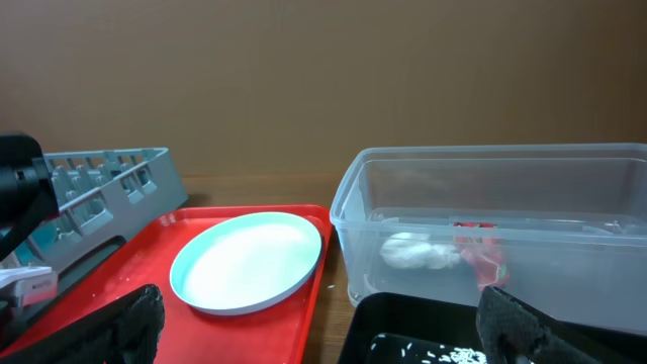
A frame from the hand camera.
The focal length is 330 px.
Operator: Please compare the surface at (295, 330) and the surface at (188, 196) and say which is nearer to the camera.
(A) the surface at (188, 196)
(B) the surface at (295, 330)
Robot: B
Operator: Estimate the distance from the camera to the surface at (458, 292).
(A) 0.28 m
(B) 0.07 m
(C) 0.11 m
(D) 0.18 m
Robot: A
Operator: Tell me how far into the scene the surface at (536, 269) sits, measured from the camera.
(A) 0.14 m
(B) 0.25 m
Robot: B
Operator: distance between the surface at (188, 196) and the surface at (154, 134)?
(A) 0.10 m
(B) 0.17 m
Robot: B
Operator: From the camera's point of view, how much farther is the surface at (224, 76) than the surface at (448, 41)?
(A) 0.10 m
(B) 0.05 m
(C) 0.20 m
Robot: A
Operator: I need to know if the surface at (154, 134) is closer than 0.4 m to the camera.
(A) No
(B) Yes
Robot: A
